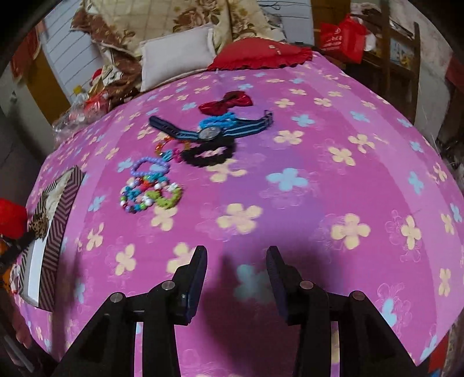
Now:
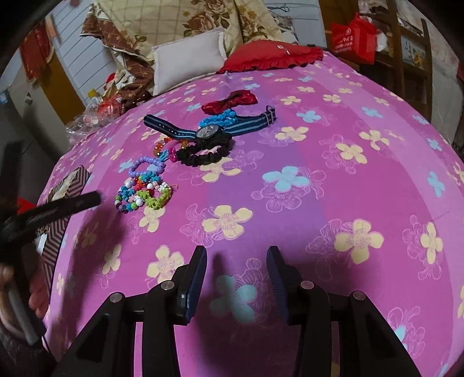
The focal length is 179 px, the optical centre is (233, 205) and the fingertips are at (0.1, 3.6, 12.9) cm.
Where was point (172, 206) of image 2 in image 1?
[185, 206]
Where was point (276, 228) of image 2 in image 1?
[282, 223]
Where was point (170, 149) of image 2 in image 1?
[174, 149]
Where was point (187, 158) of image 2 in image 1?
[192, 159]
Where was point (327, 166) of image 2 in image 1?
[322, 168]
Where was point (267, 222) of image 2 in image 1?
[273, 218]
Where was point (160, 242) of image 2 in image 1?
[178, 240]
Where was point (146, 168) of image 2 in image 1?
[148, 168]
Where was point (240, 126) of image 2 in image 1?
[241, 129]
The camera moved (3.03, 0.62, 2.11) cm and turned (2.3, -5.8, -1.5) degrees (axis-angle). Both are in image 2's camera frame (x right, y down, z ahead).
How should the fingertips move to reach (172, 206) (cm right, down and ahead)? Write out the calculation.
In image 1: (185, 206)
Lens distortion: small
With the camera's turn undone = (185, 206) rotated by (-2.3, 5.8, 1.5) degrees = (204, 212)
Disparity in x = 204 − 172 = 32 px
Pixels from centre = 204 − 233 = -29 px
Depth = (focal length × move right − pixels from centre × move ahead) ÷ disparity = (179 × 3.03 − (-29) × 2.11) ÷ 32 = (542.37 − (-61.19)) ÷ 32 = 603.56 ÷ 32 = 18.9 cm
Right of the camera ≈ -6.6 cm
Down from the camera ≈ 0.1 cm
From the fingertips = (right, down, depth) − fingertips = (-6.6, 0.1, 18.9) − (0.1, 3.6, 12.9) = (-6.7, -3.5, 6.0) cm
Between the fingers? no
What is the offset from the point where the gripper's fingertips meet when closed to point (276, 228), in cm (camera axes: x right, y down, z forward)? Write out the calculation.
In image 1: (282, 223)
Lens distortion: small
With the camera's turn undone = (282, 223) rotated by (-2.3, 5.8, 1.5) degrees = (302, 233)
Disparity in x = 302 − 276 = 26 px
Pixels from centre = 302 − 233 = 69 px
Depth = (focal length × move right − pixels from centre × move ahead) ÷ disparity = (179 × 3.03 − 69 × 2.11) ÷ 26 = (542.37 − 145.59) ÷ 26 = 396.78 ÷ 26 = 15.3 cm
Right of the camera = (x − centre x) × depth ÷ focal length = (276 − 233) × 15.3 ÷ 179 = 3.7 cm
Down from the camera = (y − centre y) × depth ÷ focal length = (228 − 205) × 15.3 ÷ 179 = 2.0 cm
From the fingertips = (right, down, depth) − fingertips = (3.7, 2.0, 15.3) − (0.1, 3.6, 12.9) = (3.6, -1.6, 2.4) cm
Between the fingers? no
